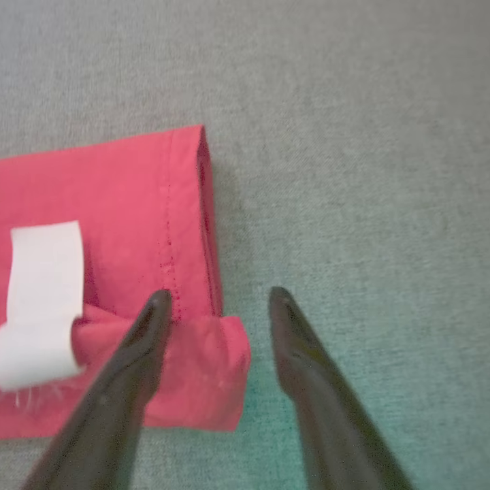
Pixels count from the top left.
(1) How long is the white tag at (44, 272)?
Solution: Approx. 5.8 cm
